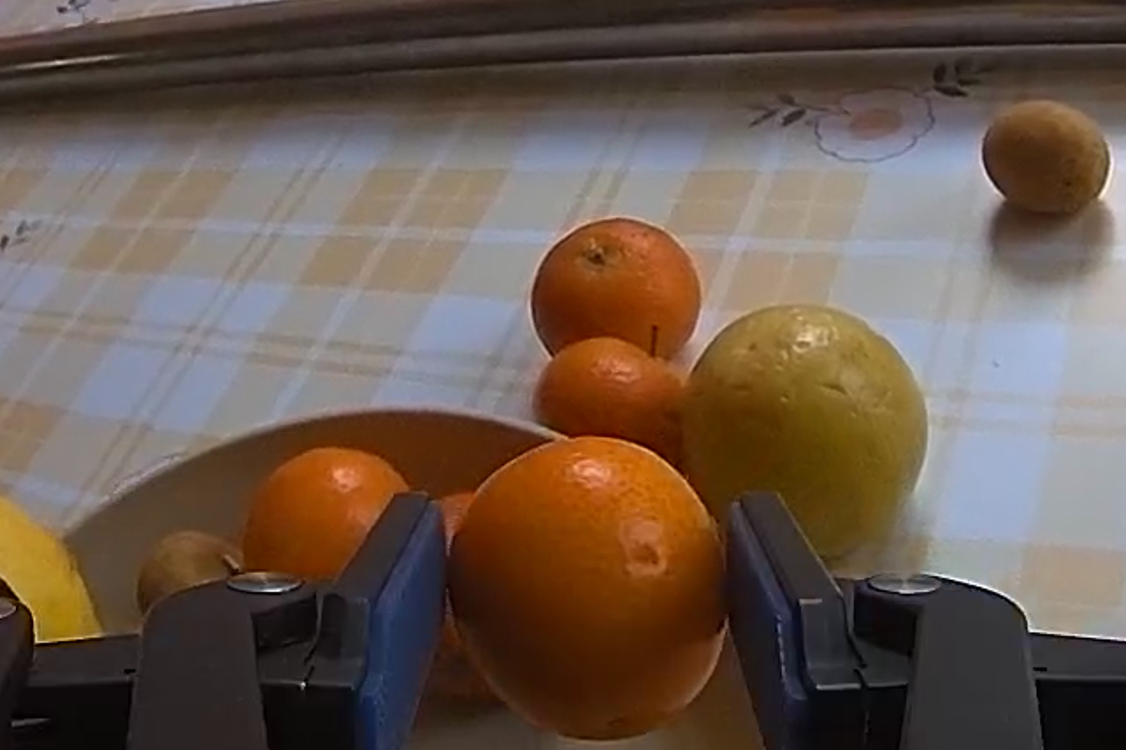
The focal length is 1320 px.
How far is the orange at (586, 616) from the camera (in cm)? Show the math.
True span: about 3.4 cm
Edges: (582, 438), (590, 742)
Span in the image = sqrt((590 - 582)^2 + (742 - 438)^2) = 304 px
Depth = focal length * true span / span in the image = 1320 * 3.4 / 304 = 14.8 cm
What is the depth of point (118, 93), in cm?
50.2
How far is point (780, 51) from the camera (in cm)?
36.3
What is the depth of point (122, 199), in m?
0.441
